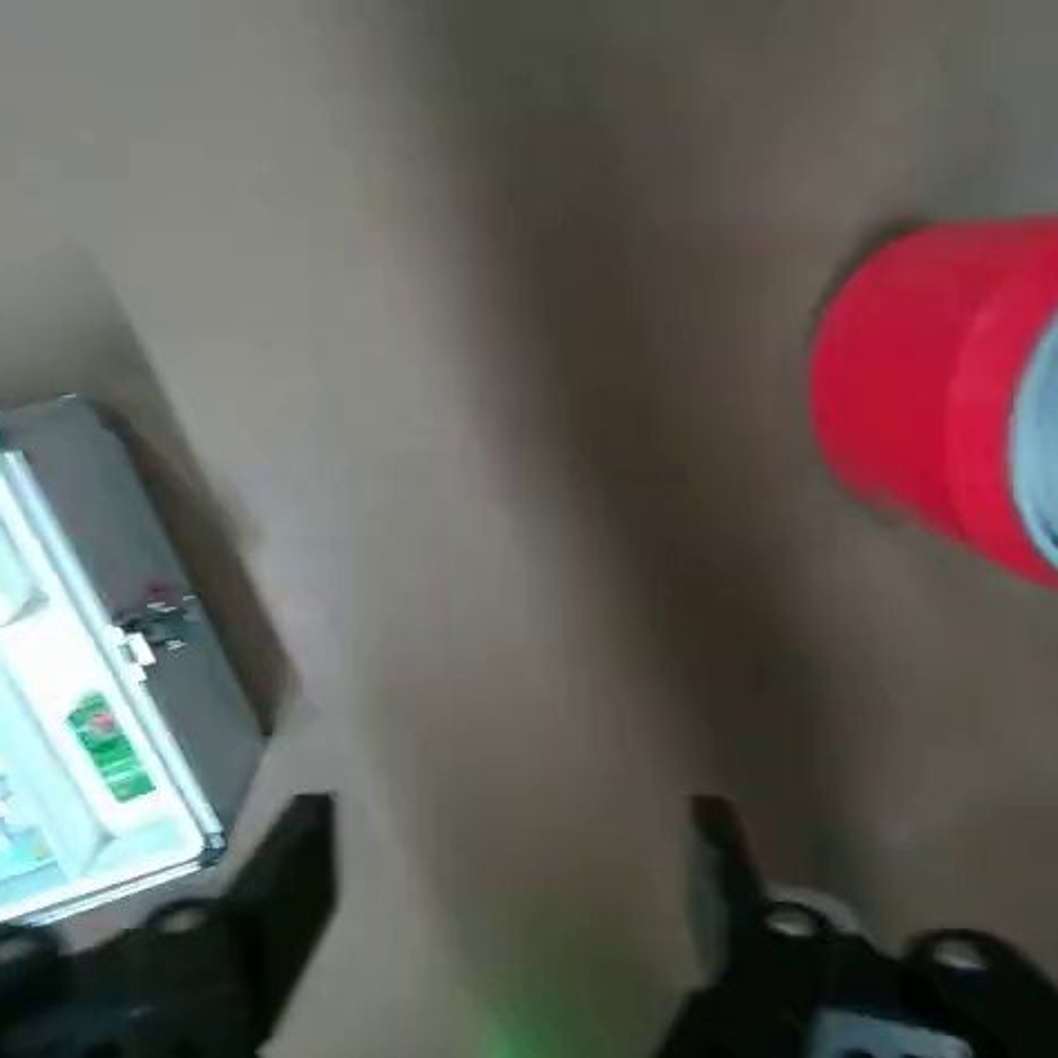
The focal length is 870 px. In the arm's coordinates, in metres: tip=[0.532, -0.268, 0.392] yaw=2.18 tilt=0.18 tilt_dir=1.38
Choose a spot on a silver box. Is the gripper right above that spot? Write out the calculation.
Silver box: pixel (12, 670)
Spot straight below the gripper: (476, 467)
Offset right in the picture ≈ -0.244 m
Offset up in the picture ≈ -0.084 m
Picture right, in the arm's axes = (cos(yaw), sin(yaw)) = (cos(2.18), sin(2.18)) = (-0.572, 0.820)
Picture up, in the arm's axes = (-sin(yaw), cos(yaw)) = (-0.820, -0.572)
Move = offset right × picture right + offset up × picture up = -0.244 × (-0.572, 0.820) + (-0.084) × (-0.820, -0.572) = (0.208, -0.152) m
Goal = tip + move = (0.532, -0.268) + (0.208, -0.152) = (0.740, -0.420) m
Length of the move = √(0.208² + (-0.152)²) = 0.258 m
Lined up (within 0.02 m)? 0.258 ≥ 0.02, so no
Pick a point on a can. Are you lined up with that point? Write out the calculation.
Can: pixel (960, 422)
Spot straight below the gripper: (476, 467)
Offset right in the picture ≈ 0.210 m
Offset up in the picture ≈ 0.044 m
Picture right, in the arm's axes = (cos(yaw), sin(yaw)) = (cos(2.18), sin(2.18)) = (-0.572, 0.820)
Picture up, in the arm's axes = (-sin(yaw), cos(yaw)) = (-0.820, -0.572)
Move = offset right × picture right + offset up × picture up = 0.210 × (-0.572, 0.820) + 0.044 × (-0.820, -0.572) = (-0.156, 0.147) m
Goal = tip + move = (0.532, -0.268) + (-0.156, 0.147) = (0.376, -0.121) m
Length of the move = √((-0.156)² + 0.147²) = 0.214 m
Lined up (within 0.02 m)? 0.214 ≥ 0.02, so no
